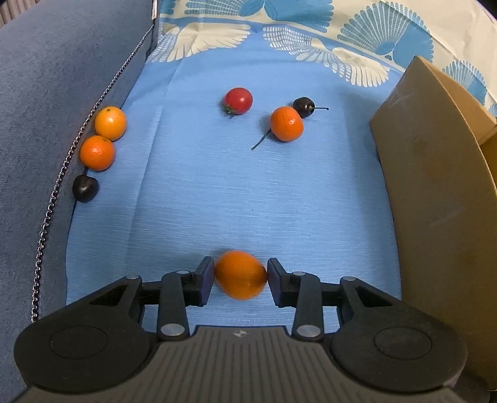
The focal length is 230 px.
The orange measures 3.1 centimetres across.
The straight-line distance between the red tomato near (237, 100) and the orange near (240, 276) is 19.2 centimetres.
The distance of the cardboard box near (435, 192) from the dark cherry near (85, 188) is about 34.4 centimetres.
